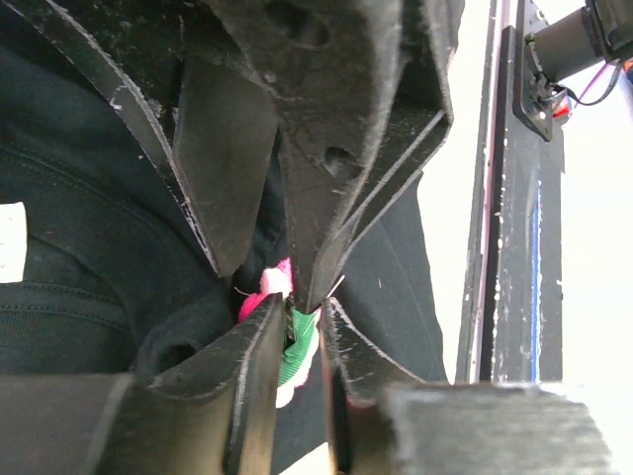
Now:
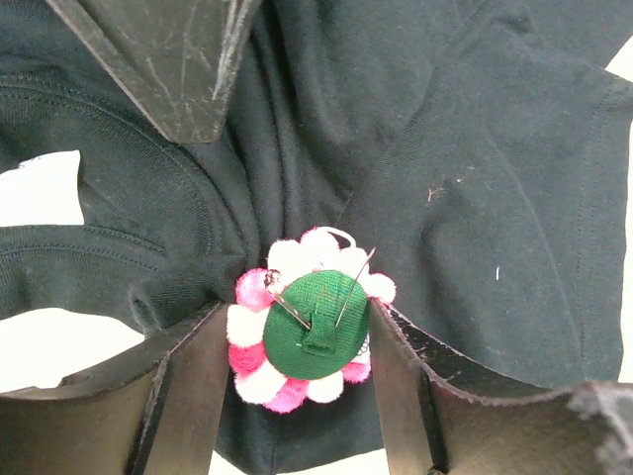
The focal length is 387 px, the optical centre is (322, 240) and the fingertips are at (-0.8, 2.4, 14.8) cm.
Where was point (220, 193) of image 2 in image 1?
[181, 238]
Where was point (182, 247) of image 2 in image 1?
[139, 295]
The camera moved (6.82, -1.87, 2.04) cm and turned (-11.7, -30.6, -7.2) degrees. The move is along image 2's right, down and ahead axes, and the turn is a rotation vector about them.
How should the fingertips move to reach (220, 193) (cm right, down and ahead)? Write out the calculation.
Match in image 1: (181, 238)
Lens distortion: small
Corrected for the turn = (181, 238) rotated by (11.7, 30.6, 7.2) degrees = (400, 154)
Shift in x = 400 - 220 = 180 px
Pixels from centre = 400 - 322 = 78 px
Depth = (focal length · move right - pixels from centre · move ahead) / shift = (387 · 6.82 - 78 · 2.04) / 180 = (2639.34 - 159.12) / 180 = 2480.22 / 180 = 13.8 cm
Right of the camera = (x - centre x) · depth / focal length = (220 - 322) · 13.8 / 387 = -3.6 cm
Down from the camera = (y - centre y) · depth / focal length = (193 - 240) · 13.8 / 387 = -1.7 cm
From the fingertips = (right, down, depth) - fingertips = (-3.6, -1.7, 13.8) - (-0.8, 2.4, 14.8) = (-2.8, -4.1, -1.0) cm
Between the fingers? no
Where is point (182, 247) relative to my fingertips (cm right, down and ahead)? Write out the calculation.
Match in image 1: (139, 295)
Lens distortion: small
Corrected for the turn = (139, 295) rotated by (11.7, 30.6, 7.2) degrees = (358, 204)
Shift in x = 358 - 182 = 176 px
Pixels from centre = 358 - 322 = 36 px
Depth = (focal length · move right - pixels from centre · move ahead) / shift = (387 · 6.82 - 36 · 2.04) / 176 = (2639.34 - 73.44) / 176 = 2565.9 / 176 = 14.6 cm
Right of the camera = (x - centre x) · depth / focal length = (182 - 322) · 14.6 / 387 = -5.3 cm
Down from the camera = (y - centre y) · depth / focal length = (247 - 240) · 14.6 / 387 = 0.3 cm
From the fingertips = (right, down, depth) - fingertips = (-5.3, 0.3, 14.6) - (-0.8, 2.4, 14.8) = (-4.5, -2.1, -0.2) cm
Between the fingers? no
